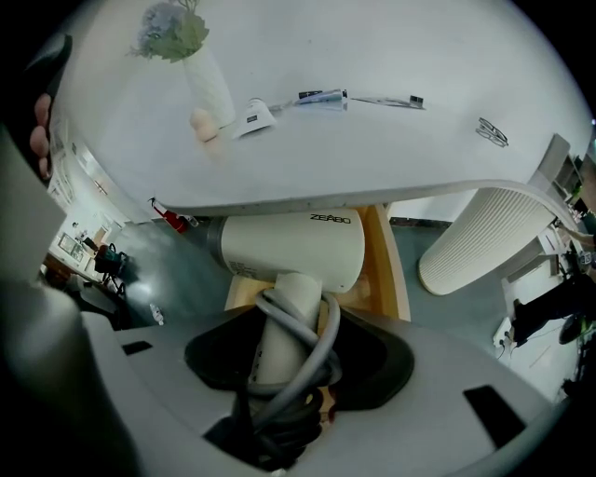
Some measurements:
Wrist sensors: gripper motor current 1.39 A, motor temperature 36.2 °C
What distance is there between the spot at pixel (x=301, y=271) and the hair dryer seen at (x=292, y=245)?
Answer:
Roughly 1.7 cm.
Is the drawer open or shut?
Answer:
Open
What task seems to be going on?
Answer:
The gripper seems to be putting a hair dryer into a drawer or taking it out.
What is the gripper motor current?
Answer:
The gripper motor current is 1.39 A.
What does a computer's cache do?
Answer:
It keeps frequently used data close at hand so it can be accessed faster.
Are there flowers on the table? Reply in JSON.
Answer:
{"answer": "yes"}
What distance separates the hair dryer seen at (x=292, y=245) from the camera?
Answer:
Roughly 8.3 cm.
